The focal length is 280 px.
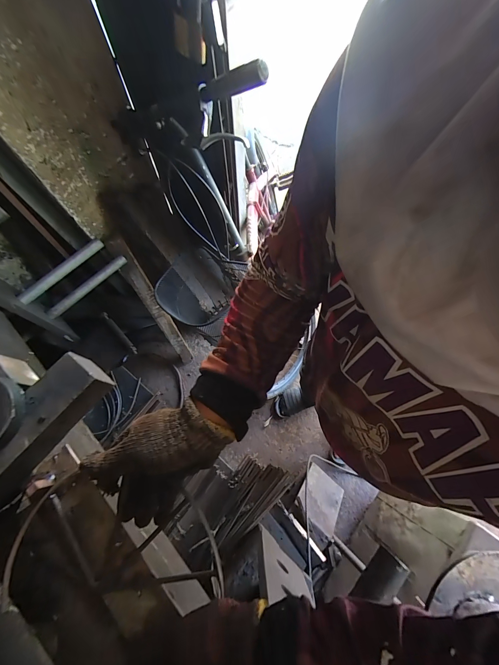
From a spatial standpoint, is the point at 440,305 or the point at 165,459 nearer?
the point at 440,305

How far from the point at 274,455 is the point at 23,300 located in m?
1.05

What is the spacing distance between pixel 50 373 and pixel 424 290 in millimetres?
364

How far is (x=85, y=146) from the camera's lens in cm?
68.8

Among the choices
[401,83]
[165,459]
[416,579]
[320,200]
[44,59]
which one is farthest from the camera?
[416,579]

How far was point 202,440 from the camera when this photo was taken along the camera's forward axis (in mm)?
280

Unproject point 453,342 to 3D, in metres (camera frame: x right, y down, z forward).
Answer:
(0.092, 0.005, 0.124)

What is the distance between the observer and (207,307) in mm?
1258

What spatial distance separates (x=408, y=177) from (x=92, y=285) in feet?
2.63

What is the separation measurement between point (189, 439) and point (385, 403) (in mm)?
192

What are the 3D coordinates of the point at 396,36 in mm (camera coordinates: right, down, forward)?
(72, -145, 135)

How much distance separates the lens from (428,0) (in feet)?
0.41

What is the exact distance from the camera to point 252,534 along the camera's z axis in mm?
746

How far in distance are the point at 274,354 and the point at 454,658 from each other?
0.26 m

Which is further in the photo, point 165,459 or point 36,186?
point 36,186

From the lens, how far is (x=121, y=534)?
0.957ft

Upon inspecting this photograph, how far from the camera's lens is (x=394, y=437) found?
0.875ft

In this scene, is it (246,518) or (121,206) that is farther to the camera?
(121,206)

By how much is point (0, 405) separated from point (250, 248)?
2.302 ft

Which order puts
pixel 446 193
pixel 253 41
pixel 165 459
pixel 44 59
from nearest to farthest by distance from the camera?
pixel 446 193 < pixel 165 459 < pixel 44 59 < pixel 253 41

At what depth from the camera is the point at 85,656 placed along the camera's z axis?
966 millimetres

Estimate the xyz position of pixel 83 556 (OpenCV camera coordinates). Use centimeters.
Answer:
(-16.9, 22.9, 28.2)

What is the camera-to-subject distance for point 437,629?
0.697 ft
